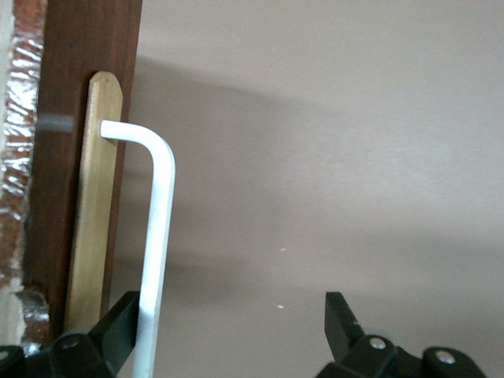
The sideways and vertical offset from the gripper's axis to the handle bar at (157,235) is 3.0 cm left and 4.7 cm up.
